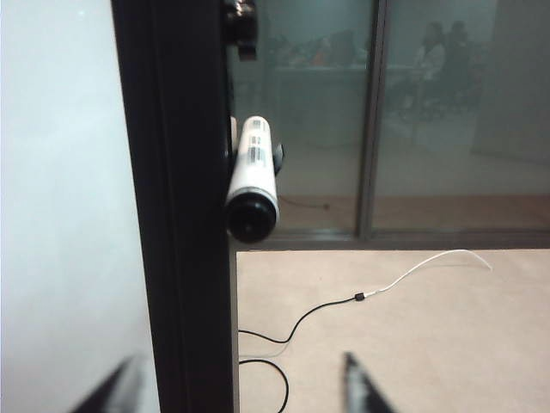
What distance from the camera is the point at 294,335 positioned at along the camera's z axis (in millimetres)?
1284

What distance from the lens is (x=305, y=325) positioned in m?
1.32

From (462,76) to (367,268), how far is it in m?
0.83

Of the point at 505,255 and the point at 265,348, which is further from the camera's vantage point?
the point at 505,255

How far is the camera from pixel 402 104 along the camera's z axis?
1.52m

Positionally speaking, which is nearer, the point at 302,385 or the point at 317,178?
the point at 302,385

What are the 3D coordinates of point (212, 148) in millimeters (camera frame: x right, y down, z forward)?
(-23, -20, 134)

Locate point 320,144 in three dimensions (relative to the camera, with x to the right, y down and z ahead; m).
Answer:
(0.168, -0.246, 1.598)

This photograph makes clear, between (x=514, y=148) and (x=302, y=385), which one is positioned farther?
(x=514, y=148)

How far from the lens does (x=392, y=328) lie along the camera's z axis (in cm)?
130.7

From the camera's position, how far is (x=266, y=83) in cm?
150.4

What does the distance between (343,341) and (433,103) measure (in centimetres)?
95.5

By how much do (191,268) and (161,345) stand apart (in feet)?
0.14

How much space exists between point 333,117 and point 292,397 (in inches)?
39.85

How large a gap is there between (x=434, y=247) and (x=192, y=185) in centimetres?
175.3

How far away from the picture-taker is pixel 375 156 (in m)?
1.59

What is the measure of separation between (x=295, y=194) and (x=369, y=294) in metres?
0.52

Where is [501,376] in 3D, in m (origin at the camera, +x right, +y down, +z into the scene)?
(0.648, 0.500, 1.146)

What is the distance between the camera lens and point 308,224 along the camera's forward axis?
5.713ft

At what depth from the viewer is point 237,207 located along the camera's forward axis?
0.362 feet

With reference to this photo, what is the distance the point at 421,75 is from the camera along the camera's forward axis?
1.48 m
